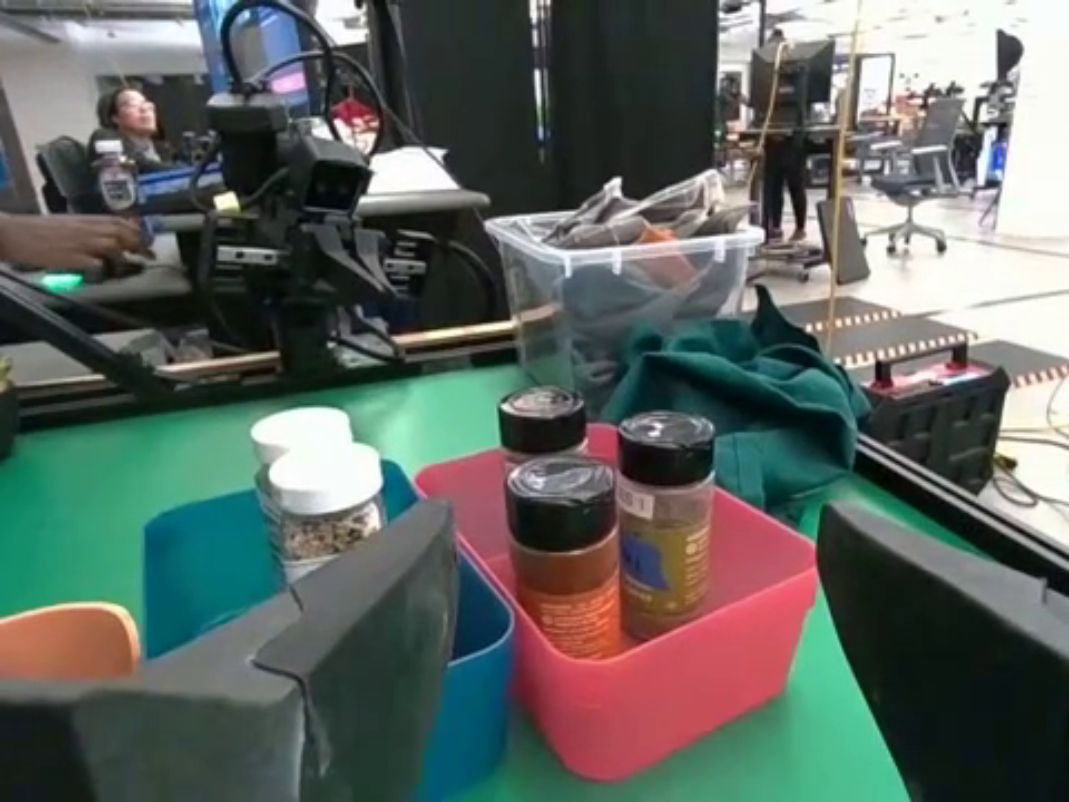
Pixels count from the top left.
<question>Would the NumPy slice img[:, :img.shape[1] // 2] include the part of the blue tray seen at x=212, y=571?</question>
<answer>yes</answer>
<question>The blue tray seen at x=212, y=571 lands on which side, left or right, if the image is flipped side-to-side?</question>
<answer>right</answer>
